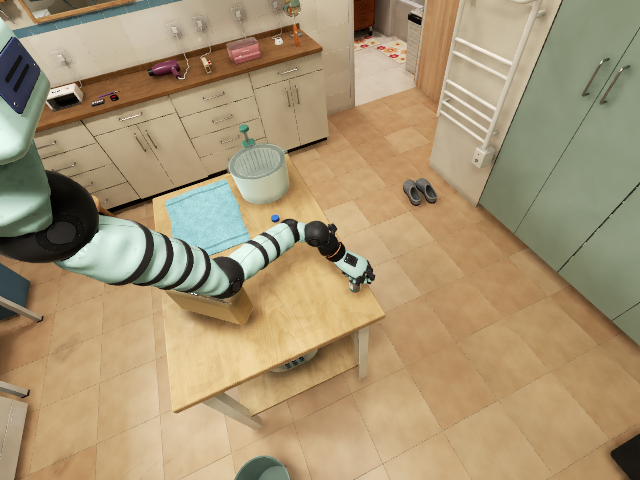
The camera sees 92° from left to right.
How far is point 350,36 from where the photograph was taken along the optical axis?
110.76 inches

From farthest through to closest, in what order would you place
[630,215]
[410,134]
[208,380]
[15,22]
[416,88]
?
1. [416,88]
2. [410,134]
3. [15,22]
4. [630,215]
5. [208,380]

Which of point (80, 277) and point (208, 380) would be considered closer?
point (208, 380)

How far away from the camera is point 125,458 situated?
1.52m

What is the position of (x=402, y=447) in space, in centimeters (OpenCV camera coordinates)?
(38.3, 96.4, 143.1)

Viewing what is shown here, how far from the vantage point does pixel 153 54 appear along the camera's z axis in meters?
2.35

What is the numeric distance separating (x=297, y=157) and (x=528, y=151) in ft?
6.01

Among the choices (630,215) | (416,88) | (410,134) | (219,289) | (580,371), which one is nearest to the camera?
(219,289)

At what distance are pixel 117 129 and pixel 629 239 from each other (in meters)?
3.05

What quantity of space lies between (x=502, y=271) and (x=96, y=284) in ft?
9.08

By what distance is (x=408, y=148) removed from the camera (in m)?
2.81

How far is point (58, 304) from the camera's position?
213.3 cm

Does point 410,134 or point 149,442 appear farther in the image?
point 410,134

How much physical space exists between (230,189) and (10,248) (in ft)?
3.78

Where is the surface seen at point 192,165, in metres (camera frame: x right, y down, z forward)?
(-1.071, -0.626, 2.586)

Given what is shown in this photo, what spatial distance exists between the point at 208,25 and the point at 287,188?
1.83 metres

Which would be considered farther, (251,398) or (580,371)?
(580,371)

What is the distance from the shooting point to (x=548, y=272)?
190.3 cm

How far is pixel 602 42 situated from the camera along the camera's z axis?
1.23m

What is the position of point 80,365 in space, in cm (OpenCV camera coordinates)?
(-143.2, 75.0, 184.1)

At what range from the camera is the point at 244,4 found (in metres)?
2.35

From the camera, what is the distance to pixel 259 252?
762mm

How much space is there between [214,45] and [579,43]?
2361mm
